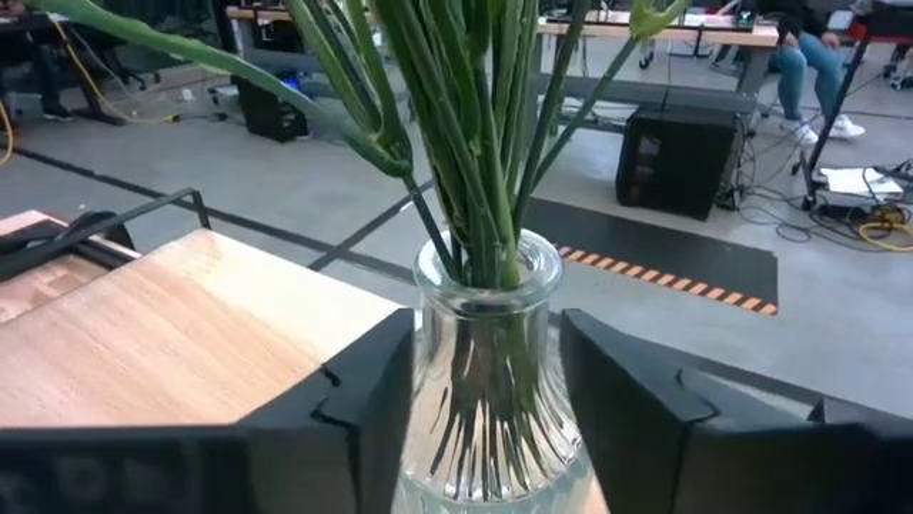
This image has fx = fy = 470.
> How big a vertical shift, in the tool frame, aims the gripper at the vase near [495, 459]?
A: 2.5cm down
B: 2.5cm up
A
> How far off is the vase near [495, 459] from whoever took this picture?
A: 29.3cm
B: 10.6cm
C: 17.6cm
B
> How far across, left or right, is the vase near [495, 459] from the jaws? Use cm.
0.1cm to the left
